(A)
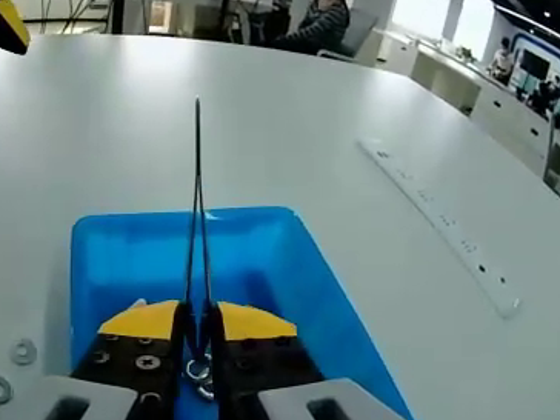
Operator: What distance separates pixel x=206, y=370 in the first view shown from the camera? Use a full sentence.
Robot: Measured from the camera, pixel x=206, y=370 in the first view shown is 150 mm away.
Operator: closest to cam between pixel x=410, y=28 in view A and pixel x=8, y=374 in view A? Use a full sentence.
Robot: Out of pixel x=410, y=28 in view A and pixel x=8, y=374 in view A, closest to the camera is pixel x=8, y=374 in view A.
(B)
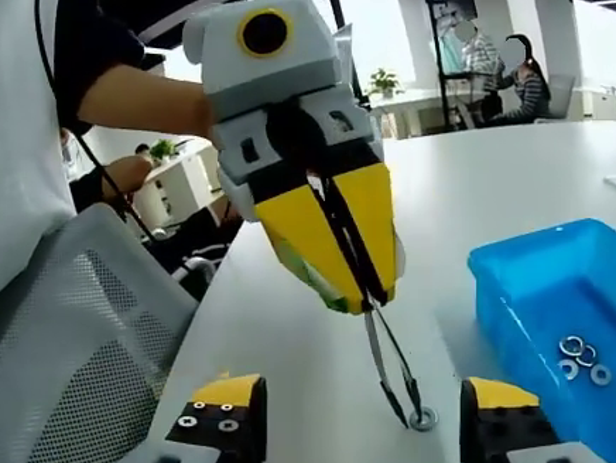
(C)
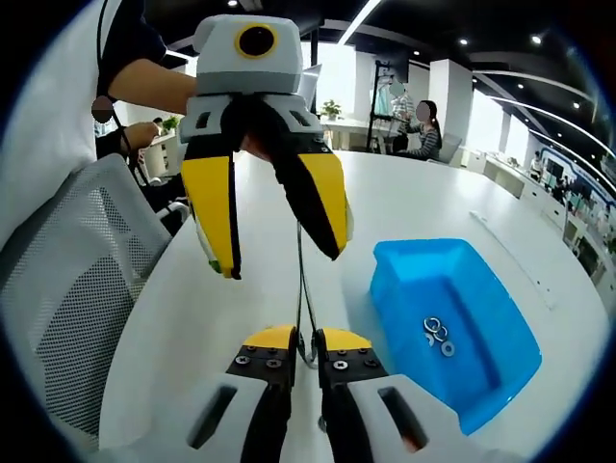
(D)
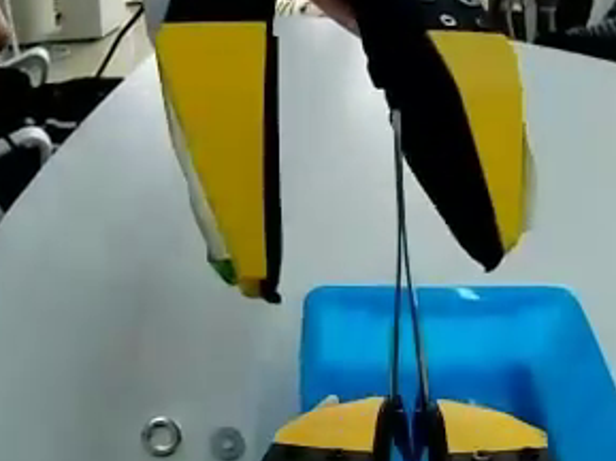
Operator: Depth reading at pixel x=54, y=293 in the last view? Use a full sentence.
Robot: The camera's distance to pixel x=54, y=293 in the last view comes out to 242 mm.
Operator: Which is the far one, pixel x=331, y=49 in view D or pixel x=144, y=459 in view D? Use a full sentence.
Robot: Between pixel x=331, y=49 in view D and pixel x=144, y=459 in view D, the greater distance from the camera belongs to pixel x=331, y=49 in view D.
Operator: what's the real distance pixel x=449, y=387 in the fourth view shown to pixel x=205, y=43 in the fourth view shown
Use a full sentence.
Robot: Pixel x=449, y=387 in the fourth view shown and pixel x=205, y=43 in the fourth view shown sit about 184 mm from each other.
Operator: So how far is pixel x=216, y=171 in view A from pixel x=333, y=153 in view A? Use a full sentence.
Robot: The direct distance between pixel x=216, y=171 in view A and pixel x=333, y=153 in view A works out to 158 mm.
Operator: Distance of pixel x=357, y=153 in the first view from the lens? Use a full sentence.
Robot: The depth of pixel x=357, y=153 in the first view is 403 mm.
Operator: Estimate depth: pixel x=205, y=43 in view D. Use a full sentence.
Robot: Measured from the camera, pixel x=205, y=43 in view D is 78 mm away.
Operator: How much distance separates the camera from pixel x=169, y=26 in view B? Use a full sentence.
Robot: Pixel x=169, y=26 in view B sits 3212 mm from the camera.
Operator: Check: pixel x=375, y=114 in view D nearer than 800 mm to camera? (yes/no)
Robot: yes
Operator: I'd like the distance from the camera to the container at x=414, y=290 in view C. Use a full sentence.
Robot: The camera sees the container at x=414, y=290 in view C at a depth of 186 mm.
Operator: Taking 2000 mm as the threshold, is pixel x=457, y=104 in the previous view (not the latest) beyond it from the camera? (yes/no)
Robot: yes
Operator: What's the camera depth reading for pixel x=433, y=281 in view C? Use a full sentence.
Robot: Pixel x=433, y=281 in view C is at a depth of 193 mm.
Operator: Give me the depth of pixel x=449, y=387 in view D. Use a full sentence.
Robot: Pixel x=449, y=387 in view D lies at roughly 199 mm from the camera.
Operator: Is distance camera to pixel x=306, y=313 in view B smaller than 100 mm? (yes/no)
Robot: no
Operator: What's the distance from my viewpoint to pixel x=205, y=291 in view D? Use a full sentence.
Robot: The z-distance from the camera to pixel x=205, y=291 in view D is 250 mm.
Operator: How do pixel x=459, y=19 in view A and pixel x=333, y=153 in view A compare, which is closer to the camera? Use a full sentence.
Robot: Between pixel x=459, y=19 in view A and pixel x=333, y=153 in view A, the one more in the foreground is pixel x=333, y=153 in view A.
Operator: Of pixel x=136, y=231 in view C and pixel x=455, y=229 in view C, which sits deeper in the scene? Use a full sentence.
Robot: Of pixel x=136, y=231 in view C and pixel x=455, y=229 in view C, the camera is farther from pixel x=455, y=229 in view C.
